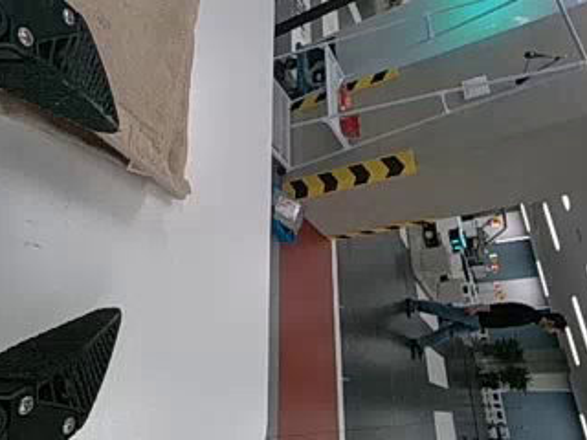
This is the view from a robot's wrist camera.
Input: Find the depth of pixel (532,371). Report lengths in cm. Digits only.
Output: 1256.3
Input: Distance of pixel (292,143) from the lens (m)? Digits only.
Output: 2.560
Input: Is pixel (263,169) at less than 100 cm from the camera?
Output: Yes
